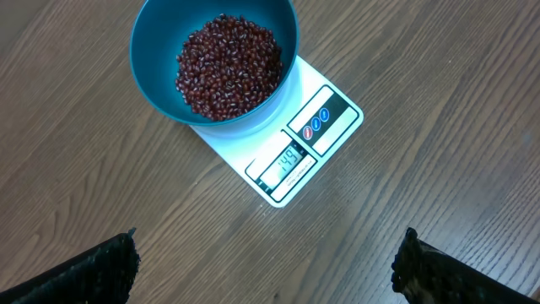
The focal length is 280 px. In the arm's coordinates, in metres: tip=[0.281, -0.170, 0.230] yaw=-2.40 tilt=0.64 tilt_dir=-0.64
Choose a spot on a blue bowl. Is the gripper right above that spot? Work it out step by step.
Blue bowl: at (171, 18)
Where the gripper would land: (296, 214)
Gap right in the image ≈ -0.134 m
Gap up in the image ≈ 0.215 m
Image right, in the arm's axes = (cos(yaw), sin(yaw)) = (cos(-2.40), sin(-2.40)) = (-0.737, -0.675)
Image up, in the arm's axes = (-sin(yaw), cos(yaw)) = (0.675, -0.737)
Move = gap right × image right + gap up × image up = -0.134 × (-0.737, -0.675) + 0.215 × (0.675, -0.737) = (0.244, -0.068) m
Target = tip + move = (0.281, -0.170) + (0.244, -0.068) = (0.525, -0.238) m
Distance to move = √(0.244² + (-0.068)²) = 0.253 m
Lined up (within 0.02 m)? 0.253 ≥ 0.02, so no
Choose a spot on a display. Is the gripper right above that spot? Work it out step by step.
Display: at (289, 159)
Where the gripper would land: (296, 214)
Gap right in the image ≈ -0.007 m
Gap up in the image ≈ 0.065 m
Image right, in the arm's axes = (cos(yaw), sin(yaw)) = (cos(-2.40), sin(-2.40)) = (-0.737, -0.675)
Image up, in the arm's axes = (-sin(yaw), cos(yaw)) = (0.675, -0.737)
Move = gap right × image right + gap up × image up = -0.007 × (-0.737, -0.675) + 0.065 × (0.675, -0.737) = (0.049, -0.043) m
Target = tip + move = (0.281, -0.170) + (0.049, -0.043) = (0.330, -0.213) m
Distance to move = √(0.049² + (-0.043)²) = 0.065 m
Lined up (within 0.02 m)? 0.065 ≥ 0.02, so no
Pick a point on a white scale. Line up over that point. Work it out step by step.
White scale: at (276, 146)
Where the gripper would land: (296, 214)
Gap right in the image ≈ -0.023 m
Gap up in the image ≈ 0.079 m
Image right, in the arm's axes = (cos(yaw), sin(yaw)) = (cos(-2.40), sin(-2.40)) = (-0.737, -0.675)
Image up, in the arm's axes = (-sin(yaw), cos(yaw)) = (0.675, -0.737)
Move = gap right × image right + gap up × image up = -0.023 × (-0.737, -0.675) + 0.079 × (0.675, -0.737) = (0.070, -0.043) m
Target = tip + move = (0.281, -0.170) + (0.070, -0.043) = (0.351, -0.213) m
Distance to move = √(0.070² + (-0.043)²) = 0.082 m
Lined up before moving (within 0.02 m)? 0.082 ≥ 0.02, so no
